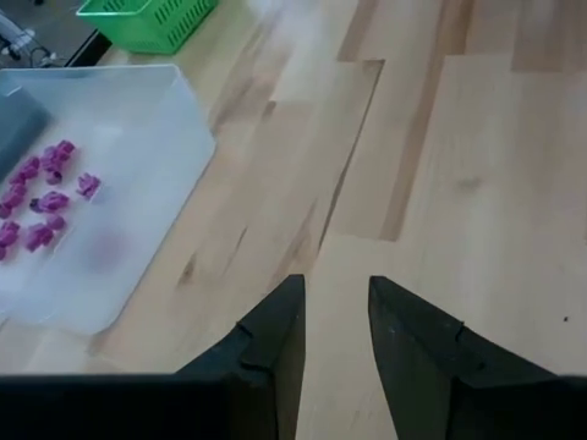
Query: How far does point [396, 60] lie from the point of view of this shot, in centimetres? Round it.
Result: It's 30 cm away.
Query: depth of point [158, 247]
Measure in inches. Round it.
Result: 11 in or so.
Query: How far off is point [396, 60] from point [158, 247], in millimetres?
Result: About 222 mm.
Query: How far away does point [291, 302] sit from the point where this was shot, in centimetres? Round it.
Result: The depth is 9 cm.
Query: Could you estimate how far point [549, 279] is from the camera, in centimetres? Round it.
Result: It's roughly 18 cm from the lens.
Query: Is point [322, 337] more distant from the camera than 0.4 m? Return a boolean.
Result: false
